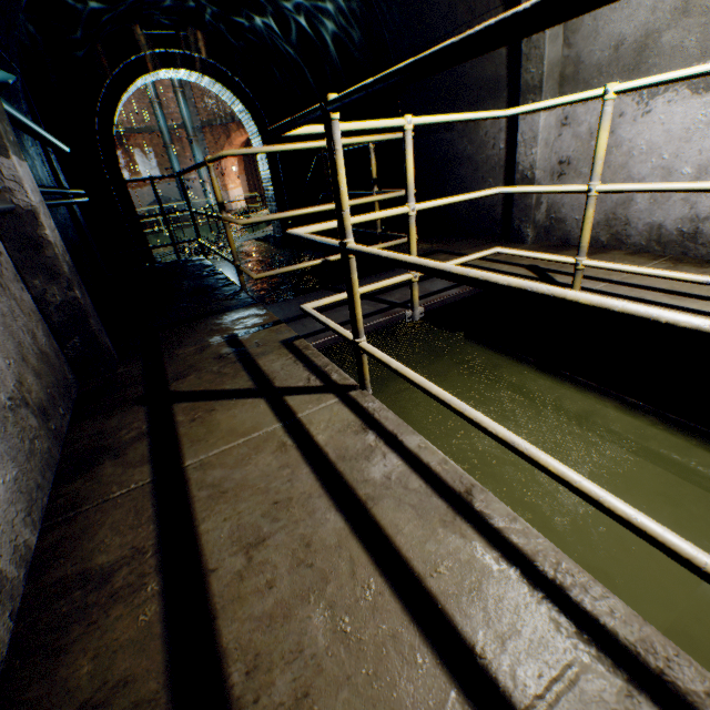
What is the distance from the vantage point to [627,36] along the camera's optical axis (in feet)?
9.40

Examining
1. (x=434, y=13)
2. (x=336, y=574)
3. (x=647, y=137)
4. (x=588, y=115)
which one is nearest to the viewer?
(x=336, y=574)

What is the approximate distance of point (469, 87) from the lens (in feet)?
13.8

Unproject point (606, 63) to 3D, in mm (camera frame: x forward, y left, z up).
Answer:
(3045, -2155, 2498)

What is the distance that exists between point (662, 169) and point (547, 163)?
1029mm

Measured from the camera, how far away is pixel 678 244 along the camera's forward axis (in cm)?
306

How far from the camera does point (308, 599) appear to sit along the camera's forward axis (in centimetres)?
97

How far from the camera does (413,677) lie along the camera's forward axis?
2.62 feet

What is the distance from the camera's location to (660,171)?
2994mm

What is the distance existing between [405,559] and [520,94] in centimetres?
431

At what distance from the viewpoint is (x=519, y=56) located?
3600 mm

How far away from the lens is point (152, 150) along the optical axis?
19344mm

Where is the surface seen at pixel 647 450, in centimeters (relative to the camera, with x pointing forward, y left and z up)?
(241, -198, -65)

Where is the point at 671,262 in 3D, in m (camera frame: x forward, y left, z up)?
(2.97, -2.65, 0.77)

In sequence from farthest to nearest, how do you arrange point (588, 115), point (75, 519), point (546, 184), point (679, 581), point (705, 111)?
point (546, 184), point (588, 115), point (705, 111), point (679, 581), point (75, 519)

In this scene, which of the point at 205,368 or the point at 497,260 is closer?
the point at 205,368

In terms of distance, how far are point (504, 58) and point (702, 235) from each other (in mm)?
2631

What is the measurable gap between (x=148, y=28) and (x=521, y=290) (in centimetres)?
939

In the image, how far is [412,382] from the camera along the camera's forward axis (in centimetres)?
138

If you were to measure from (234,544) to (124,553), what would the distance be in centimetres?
37

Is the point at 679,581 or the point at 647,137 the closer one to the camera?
the point at 679,581

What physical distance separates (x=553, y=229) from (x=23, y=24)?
331 inches

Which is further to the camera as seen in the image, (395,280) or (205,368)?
(395,280)
